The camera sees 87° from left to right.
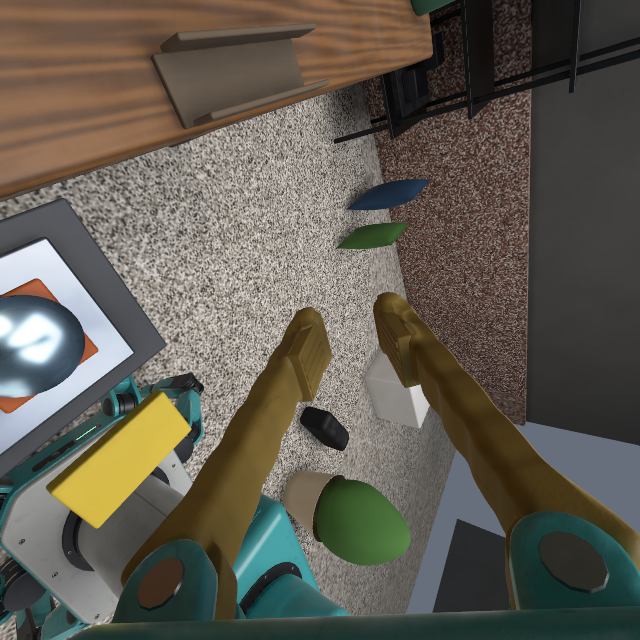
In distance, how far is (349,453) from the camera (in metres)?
2.317

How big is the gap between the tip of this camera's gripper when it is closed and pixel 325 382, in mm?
1879

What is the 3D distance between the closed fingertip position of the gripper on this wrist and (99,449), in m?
0.186

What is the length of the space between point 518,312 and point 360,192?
1.462 m

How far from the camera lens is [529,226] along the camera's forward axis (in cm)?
217.3

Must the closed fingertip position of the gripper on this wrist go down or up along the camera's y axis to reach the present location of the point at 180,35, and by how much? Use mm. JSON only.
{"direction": "up", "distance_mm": 196}

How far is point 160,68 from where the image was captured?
250mm

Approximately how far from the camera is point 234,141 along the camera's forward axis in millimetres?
1366

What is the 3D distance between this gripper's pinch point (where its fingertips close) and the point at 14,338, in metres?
0.177

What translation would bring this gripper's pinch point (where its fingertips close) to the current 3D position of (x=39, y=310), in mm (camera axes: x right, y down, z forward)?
(-170, -10, 9)

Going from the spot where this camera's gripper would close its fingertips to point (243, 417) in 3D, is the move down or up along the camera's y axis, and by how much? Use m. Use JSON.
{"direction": "down", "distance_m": 0.028}

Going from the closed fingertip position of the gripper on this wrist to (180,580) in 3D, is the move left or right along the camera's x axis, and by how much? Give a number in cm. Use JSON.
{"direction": "left", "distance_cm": 4.4}

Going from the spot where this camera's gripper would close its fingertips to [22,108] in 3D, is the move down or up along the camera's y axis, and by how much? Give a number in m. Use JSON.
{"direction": "up", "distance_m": 0.127}

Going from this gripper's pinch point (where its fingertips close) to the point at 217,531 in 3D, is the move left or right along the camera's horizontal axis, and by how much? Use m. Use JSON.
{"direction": "left", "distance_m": 0.042}

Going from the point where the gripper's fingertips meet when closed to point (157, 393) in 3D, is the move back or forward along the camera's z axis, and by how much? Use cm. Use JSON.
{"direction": "forward", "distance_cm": 7.8}

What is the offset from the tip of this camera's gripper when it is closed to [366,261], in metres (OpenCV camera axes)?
(0.303, -0.407, 2.143)

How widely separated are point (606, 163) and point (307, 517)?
2396 mm

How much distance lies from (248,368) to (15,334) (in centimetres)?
136.2

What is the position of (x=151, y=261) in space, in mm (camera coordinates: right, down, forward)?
(-564, -196, 1129)

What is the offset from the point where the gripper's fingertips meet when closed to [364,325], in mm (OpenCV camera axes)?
(295, 34, 2185)
